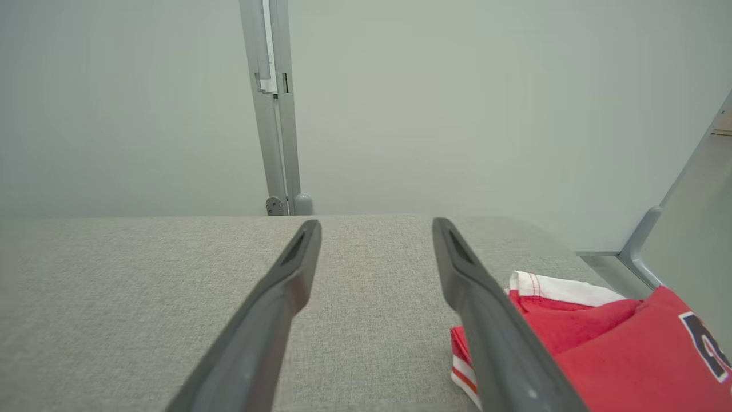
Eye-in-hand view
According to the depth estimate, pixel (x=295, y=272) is 8 cm from the camera.
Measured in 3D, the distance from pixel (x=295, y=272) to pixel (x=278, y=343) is 2 cm.
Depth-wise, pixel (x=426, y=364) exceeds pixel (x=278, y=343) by 14 cm.
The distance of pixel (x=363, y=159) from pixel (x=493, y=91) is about 30 cm.
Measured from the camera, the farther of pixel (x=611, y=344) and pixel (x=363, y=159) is pixel (x=363, y=159).
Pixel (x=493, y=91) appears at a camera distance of 57 cm.
